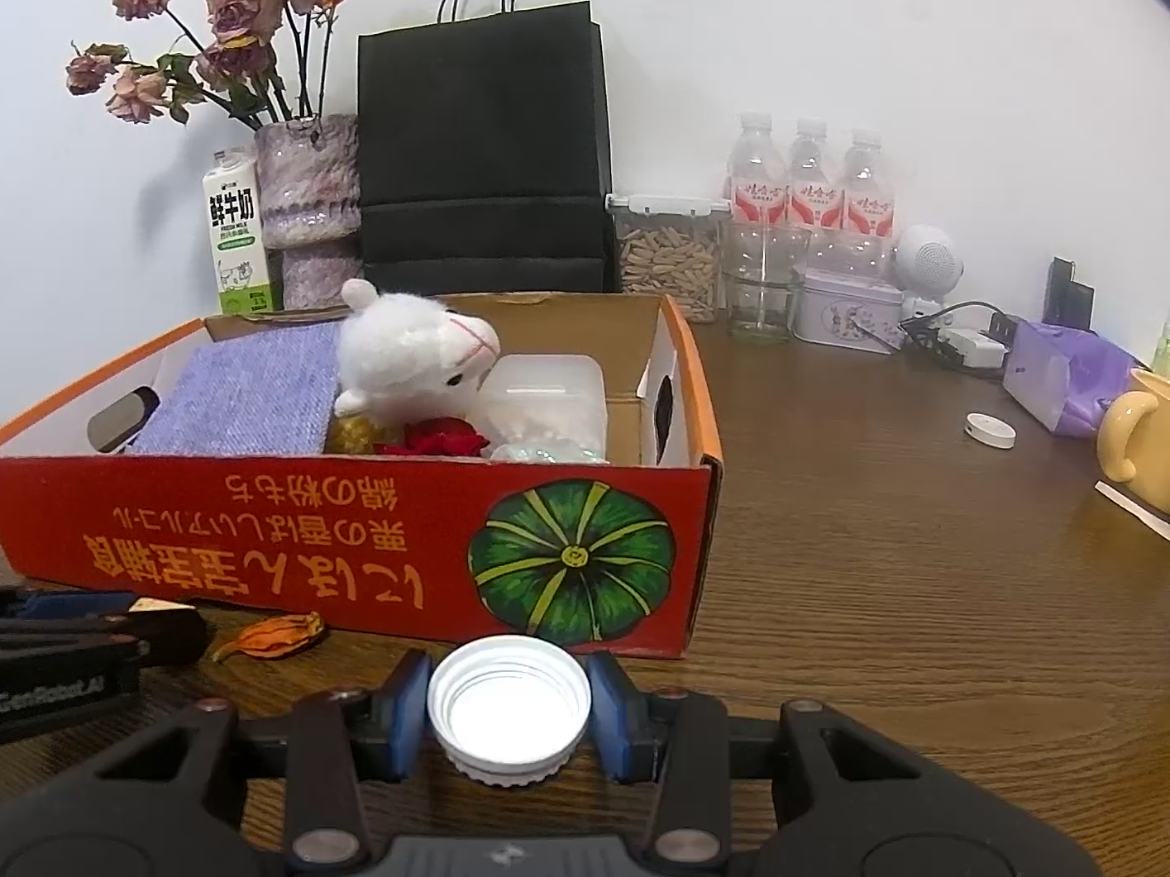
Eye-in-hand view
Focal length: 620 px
1. Estimate depth: the box at (x=423, y=548). Answer in a sentence.
The camera is 7.2 inches from the box at (x=423, y=548).
2. Estimate depth: the lilac cloth at (x=258, y=395). Answer in a sentence.
The camera is 10.9 inches from the lilac cloth at (x=258, y=395).
3. Estimate depth: the round white ribbed plastic lid at (x=506, y=701). Answer in a sentence.
The camera is 5.4 inches from the round white ribbed plastic lid at (x=506, y=701).
4. Estimate depth: the white plush toy. Answer in a sentence.
The camera is 8.7 inches from the white plush toy.
5. Estimate depth: the white ribbed plastic bottle cap at (x=993, y=432). Answer in a sentence.
The camera is 12.7 inches from the white ribbed plastic bottle cap at (x=993, y=432).
